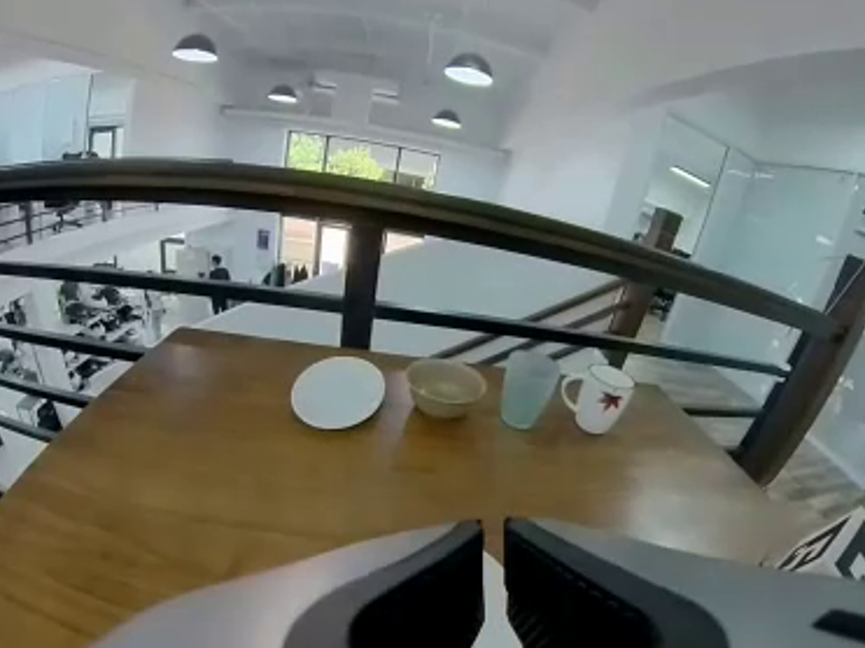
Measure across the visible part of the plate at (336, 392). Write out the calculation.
True span ≈ 12.5 cm
Edge pixels: (292, 393), (383, 393)
Apparent span = 383 − 292 = 91 px
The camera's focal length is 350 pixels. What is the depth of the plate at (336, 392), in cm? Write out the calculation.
Distance from the camera = focal length × true span / apparent span = 350 × 12.5 / 91 = 48.1 cm
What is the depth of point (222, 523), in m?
0.264
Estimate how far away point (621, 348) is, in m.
0.825
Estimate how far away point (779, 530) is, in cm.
40.6
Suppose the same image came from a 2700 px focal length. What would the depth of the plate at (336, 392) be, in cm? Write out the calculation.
Distance from the camera = focal length × true span / apparent span = 2700 × 12.5 / 91 = 370.9 cm
